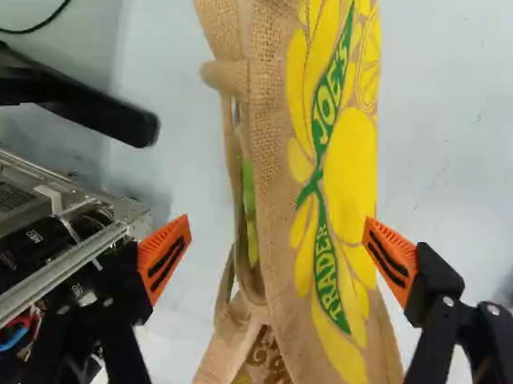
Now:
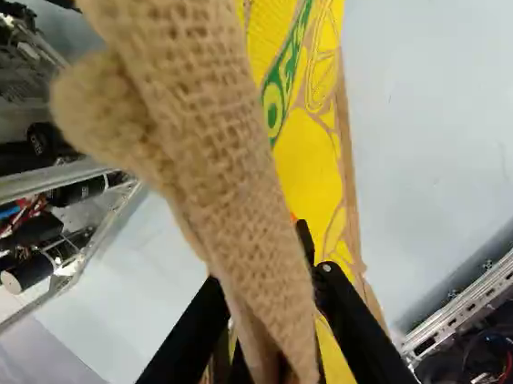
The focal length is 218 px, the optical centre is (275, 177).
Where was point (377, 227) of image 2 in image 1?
[426, 200]
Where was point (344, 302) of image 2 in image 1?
on the gripper
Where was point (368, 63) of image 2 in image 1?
hidden
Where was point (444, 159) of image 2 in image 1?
[480, 83]
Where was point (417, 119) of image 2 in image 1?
[423, 47]
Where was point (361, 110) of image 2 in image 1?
hidden
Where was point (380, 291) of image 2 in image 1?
[459, 272]
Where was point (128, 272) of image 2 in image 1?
[178, 335]
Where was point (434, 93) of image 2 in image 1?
[431, 4]
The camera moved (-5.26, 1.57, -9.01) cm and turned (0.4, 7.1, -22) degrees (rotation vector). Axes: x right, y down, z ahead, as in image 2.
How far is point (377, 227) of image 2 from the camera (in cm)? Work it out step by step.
Same point in image 1: (426, 200)
Lens distortion: small
Corrected for the turn = (426, 200) rotated by (-0.4, -7.1, 22) degrees = (372, 246)
Parallax in y = 246 - 227 = 19 px
Pixels from centre = 246 - 177 = 69 px
Depth = (focal length · move down - pixels from centre · move ahead) / parallax = (218 · 1.57 - 69 · (-9.01)) / 19 = (342.26 - (-621.69)) / 19 = 963.95 / 19 = 50.7 cm
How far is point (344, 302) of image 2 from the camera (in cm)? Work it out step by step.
Same point in image 1: it moves with the camera, so can't triangulate
Estimated depth ≈ 10.4 cm
